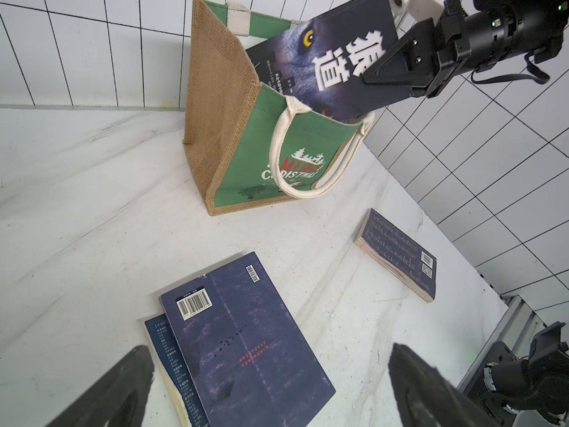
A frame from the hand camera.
Input: Does a push to the right in the image carry the dark book at <262, 383> toward or away from the navy book at <163, 342>?
Output: away from
Input: To keep a tool well away from the navy book at <163, 342>, on which side of the dark book at <262, 383> should it wait, left or right in the image?
Output: right
